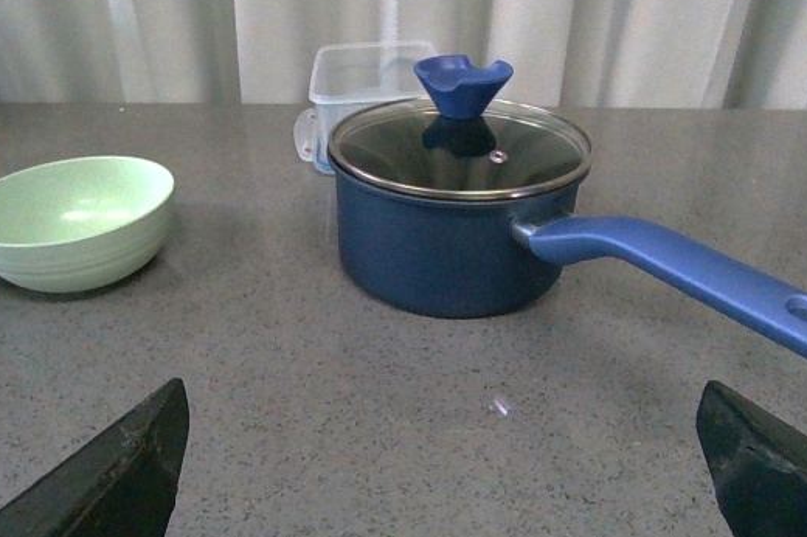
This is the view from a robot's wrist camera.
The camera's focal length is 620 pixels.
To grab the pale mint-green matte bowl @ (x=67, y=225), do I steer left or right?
For the pale mint-green matte bowl @ (x=67, y=225), it's left.

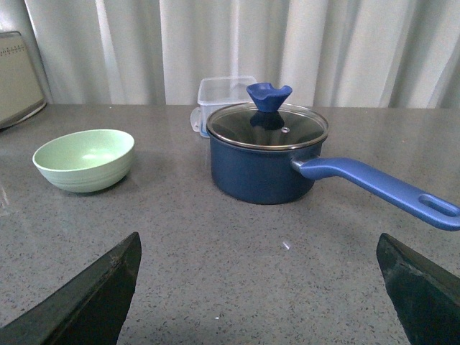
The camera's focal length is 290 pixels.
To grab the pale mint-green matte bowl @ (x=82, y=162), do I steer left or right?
For the pale mint-green matte bowl @ (x=82, y=162), it's left.

